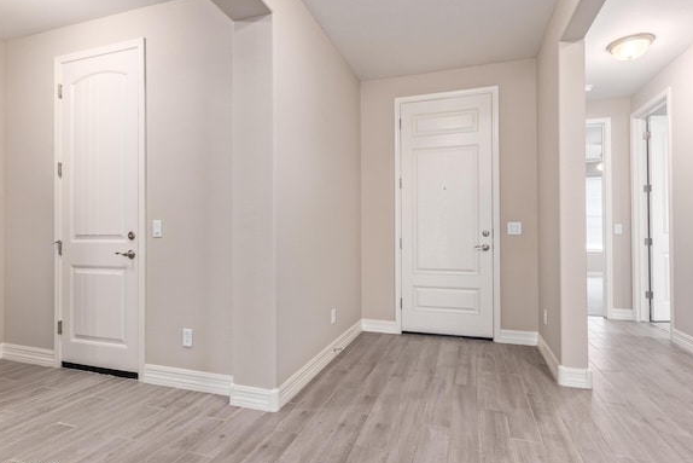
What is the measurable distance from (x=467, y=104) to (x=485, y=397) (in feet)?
8.78

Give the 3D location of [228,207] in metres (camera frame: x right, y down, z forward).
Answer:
(-0.78, -0.16, 2.47)

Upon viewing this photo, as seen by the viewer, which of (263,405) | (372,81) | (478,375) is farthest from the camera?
(372,81)

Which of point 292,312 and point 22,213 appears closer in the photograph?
point 292,312

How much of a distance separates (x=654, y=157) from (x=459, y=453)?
430 centimetres

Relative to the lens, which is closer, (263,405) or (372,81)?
(263,405)

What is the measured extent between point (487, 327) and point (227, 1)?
3317 millimetres

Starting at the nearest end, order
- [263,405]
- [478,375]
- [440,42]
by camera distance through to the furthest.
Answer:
1. [263,405]
2. [478,375]
3. [440,42]

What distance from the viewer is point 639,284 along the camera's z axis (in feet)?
13.7

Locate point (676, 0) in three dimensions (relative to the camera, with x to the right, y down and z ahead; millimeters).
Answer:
(2304, -1607, 2497)

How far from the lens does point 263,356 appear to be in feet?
7.19

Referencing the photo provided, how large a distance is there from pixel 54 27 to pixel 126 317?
237cm

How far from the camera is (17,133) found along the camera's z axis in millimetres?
3189

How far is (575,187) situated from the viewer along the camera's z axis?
242 cm

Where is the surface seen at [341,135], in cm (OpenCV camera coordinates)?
(-5, -88, 339)

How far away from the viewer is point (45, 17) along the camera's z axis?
2.88 metres

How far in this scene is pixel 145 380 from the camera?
2.64 meters

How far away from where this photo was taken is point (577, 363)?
241cm

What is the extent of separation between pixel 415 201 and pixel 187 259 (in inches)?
88.1

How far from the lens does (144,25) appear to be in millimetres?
2724

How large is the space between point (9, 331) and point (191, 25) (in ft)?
9.69

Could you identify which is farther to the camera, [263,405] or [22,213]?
[22,213]

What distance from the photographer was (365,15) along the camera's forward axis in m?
2.78
